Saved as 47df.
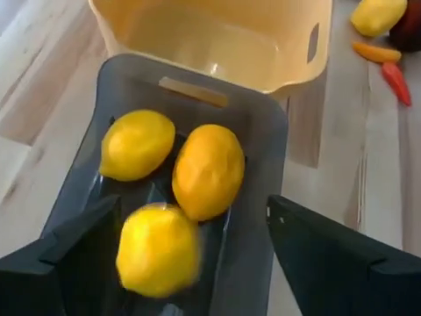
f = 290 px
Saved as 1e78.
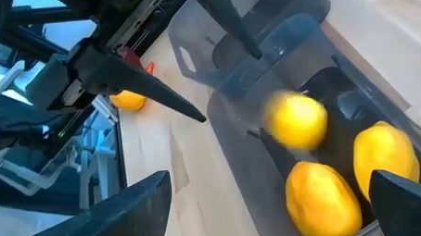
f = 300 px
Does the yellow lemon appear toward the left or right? Right
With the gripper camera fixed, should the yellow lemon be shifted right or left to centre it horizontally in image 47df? Right
